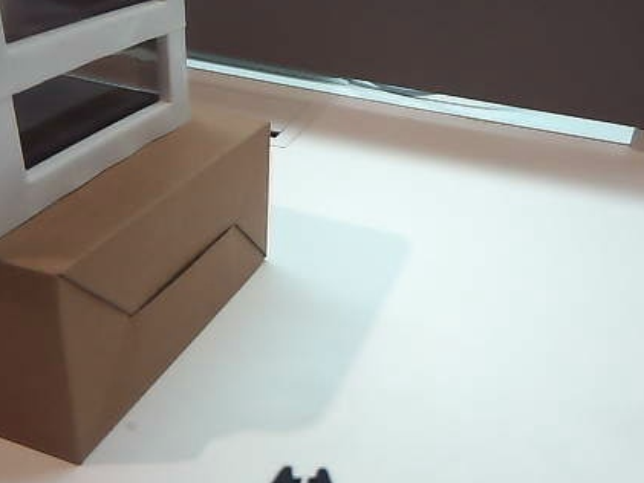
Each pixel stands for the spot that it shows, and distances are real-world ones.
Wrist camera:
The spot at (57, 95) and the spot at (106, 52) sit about 1.2 inches from each other.
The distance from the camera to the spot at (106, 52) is 11.6 inches.
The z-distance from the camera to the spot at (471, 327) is 15.2 inches.
